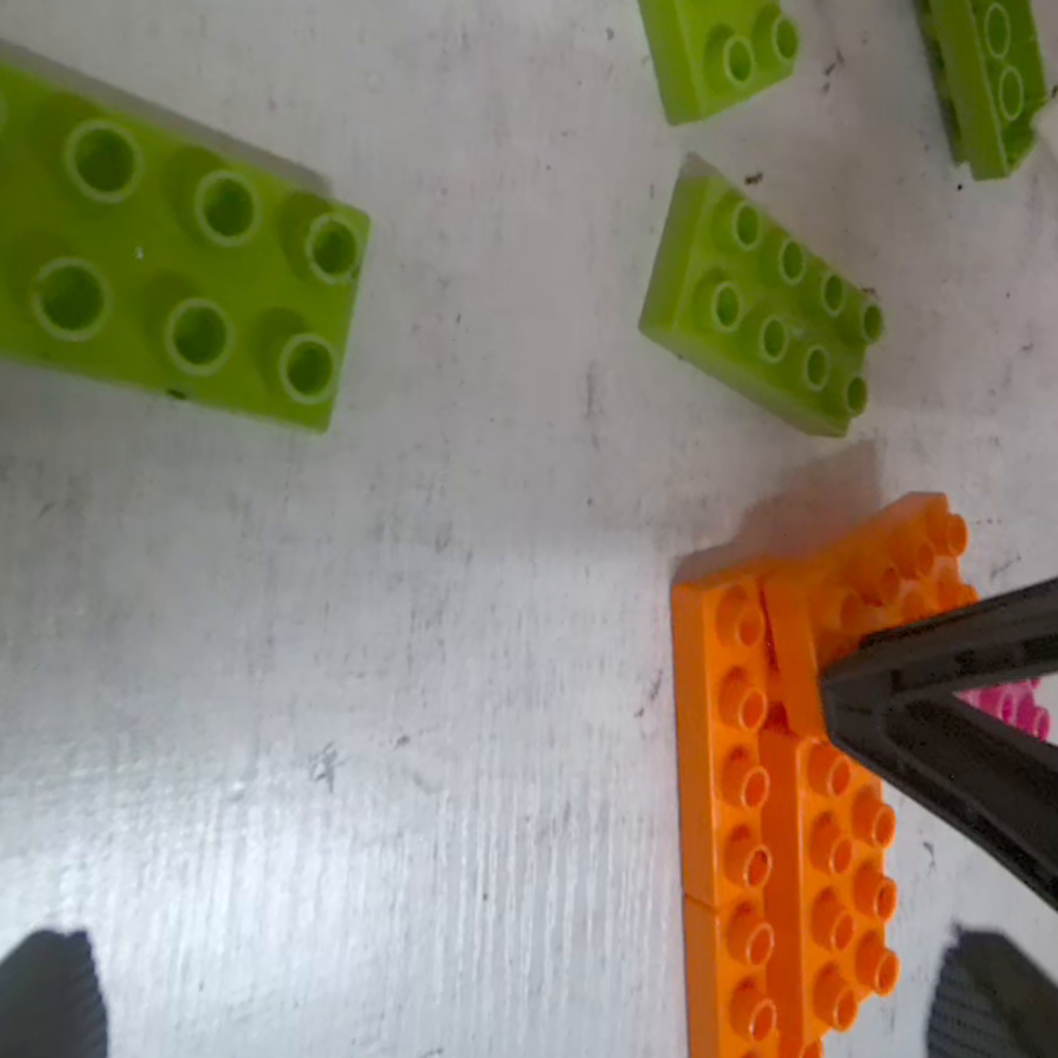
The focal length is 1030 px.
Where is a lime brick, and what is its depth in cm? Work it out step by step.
Location: (755, 313)
Endpoints: (718, 377), (801, 244)
Apparent size = √((801 - 718)² + (377 - 244)²) = 157 px
Actual size ≈ 3.3 cm
Distance from the camera = focal length · actual size / apparent size = 1030 · 3.3 / 157 = 21.6 cm
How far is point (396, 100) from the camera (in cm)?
16.3
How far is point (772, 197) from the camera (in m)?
0.225
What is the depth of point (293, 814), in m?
0.157
